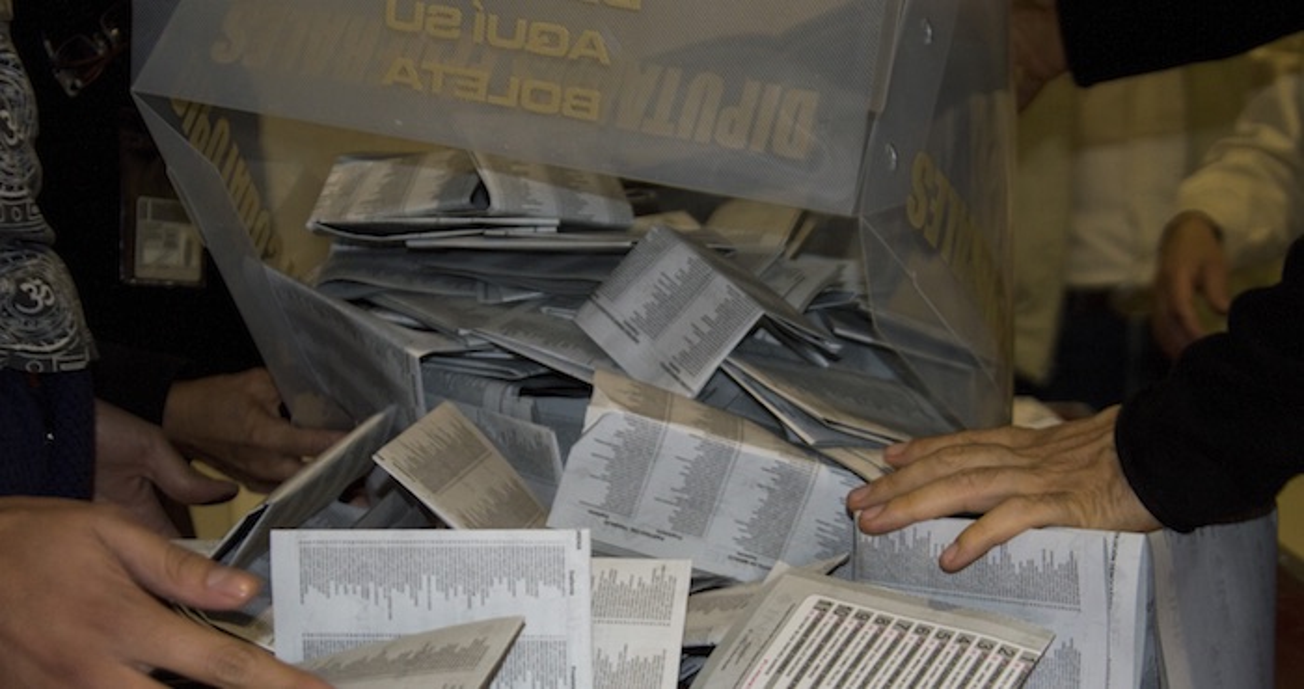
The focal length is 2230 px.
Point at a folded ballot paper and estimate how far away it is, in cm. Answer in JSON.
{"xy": [461, 198], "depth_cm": 142.9}
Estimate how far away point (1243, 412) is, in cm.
122.5
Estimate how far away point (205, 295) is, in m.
1.800
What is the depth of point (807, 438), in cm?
132.4
